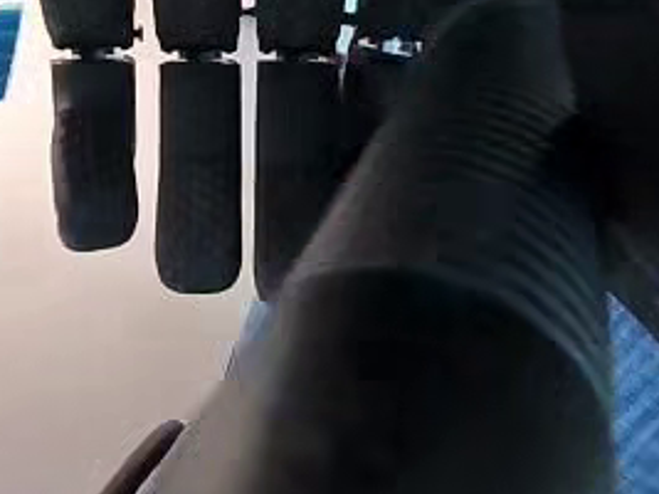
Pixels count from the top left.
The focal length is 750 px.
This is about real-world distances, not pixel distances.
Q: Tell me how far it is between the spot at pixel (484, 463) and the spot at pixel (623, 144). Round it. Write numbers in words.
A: three centimetres
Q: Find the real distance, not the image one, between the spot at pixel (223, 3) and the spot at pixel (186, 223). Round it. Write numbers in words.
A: four centimetres
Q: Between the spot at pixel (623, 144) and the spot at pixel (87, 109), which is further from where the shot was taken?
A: the spot at pixel (87, 109)
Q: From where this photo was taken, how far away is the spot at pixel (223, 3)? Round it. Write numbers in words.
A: twelve centimetres
